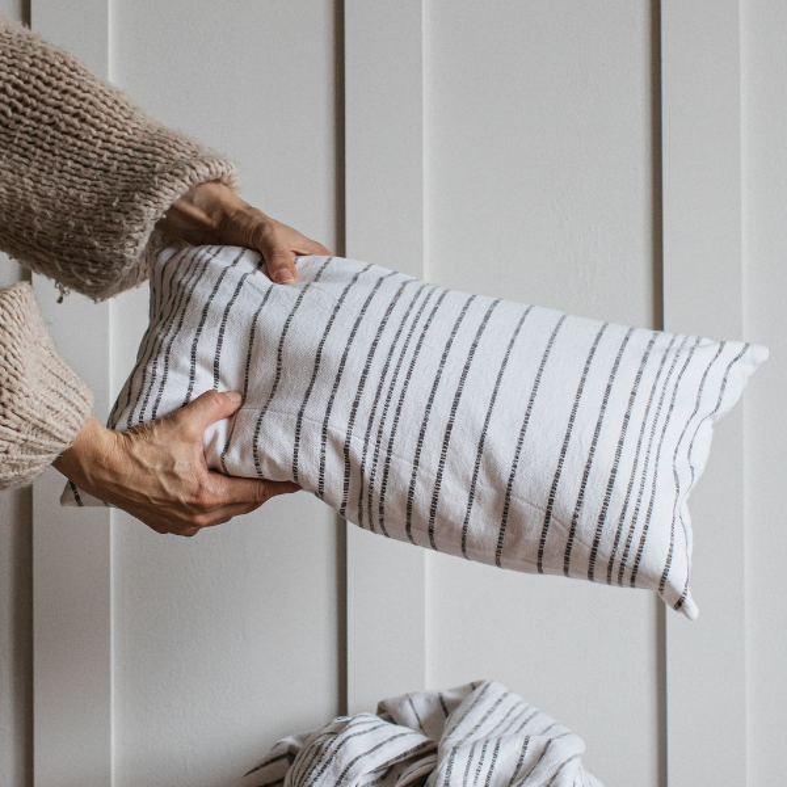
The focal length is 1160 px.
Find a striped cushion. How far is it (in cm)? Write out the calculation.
Pixel: (447, 409)
Opposite edges: (148, 331), (694, 478)
Size in pixels = √((694 - 148)² + (478 - 331)²) = 565 px
Real size ≈ 43.0 cm
Depth = focal length · real size / size in pixels = 1160 · 43.0 / 565 = 88.3 cm
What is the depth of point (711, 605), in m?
1.291
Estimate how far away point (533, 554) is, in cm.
87.3
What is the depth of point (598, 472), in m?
0.838
